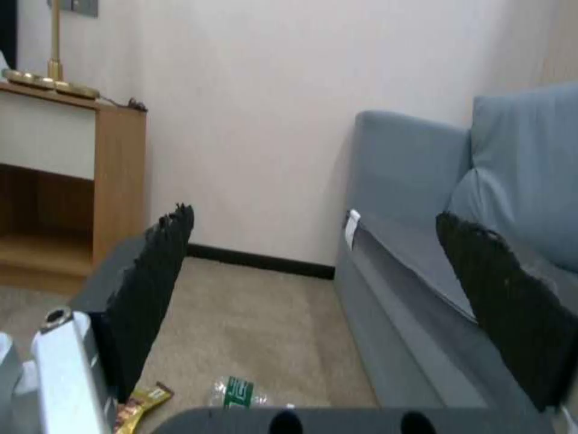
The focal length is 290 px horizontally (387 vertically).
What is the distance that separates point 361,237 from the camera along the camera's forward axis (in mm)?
892

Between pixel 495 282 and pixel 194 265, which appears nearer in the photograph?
pixel 495 282

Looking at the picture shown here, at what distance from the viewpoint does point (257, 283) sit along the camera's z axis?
119.5cm

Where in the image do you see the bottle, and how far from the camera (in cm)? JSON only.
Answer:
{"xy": [238, 392], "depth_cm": 60.9}

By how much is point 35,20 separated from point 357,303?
140.1 centimetres

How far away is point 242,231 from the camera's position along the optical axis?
1.292 meters

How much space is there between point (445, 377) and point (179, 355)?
62.3 cm

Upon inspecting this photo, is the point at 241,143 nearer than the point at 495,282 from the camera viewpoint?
No

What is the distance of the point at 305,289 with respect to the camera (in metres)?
1.230

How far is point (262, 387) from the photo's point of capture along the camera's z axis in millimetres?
731

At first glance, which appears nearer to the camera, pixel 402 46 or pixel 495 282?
pixel 495 282

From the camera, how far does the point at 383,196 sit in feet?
3.694

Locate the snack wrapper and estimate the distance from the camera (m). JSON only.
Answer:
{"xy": [142, 403], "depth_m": 0.607}

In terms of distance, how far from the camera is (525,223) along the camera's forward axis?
0.852 m

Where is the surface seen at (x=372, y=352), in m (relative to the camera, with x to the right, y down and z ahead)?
(0.210, 0.257, 0.745)

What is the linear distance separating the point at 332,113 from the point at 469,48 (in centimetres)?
62.7

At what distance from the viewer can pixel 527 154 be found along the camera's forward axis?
0.917 m

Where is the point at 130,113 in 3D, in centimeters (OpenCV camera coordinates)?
(-53.8, -26.2, 97.9)

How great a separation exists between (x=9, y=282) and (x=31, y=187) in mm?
345
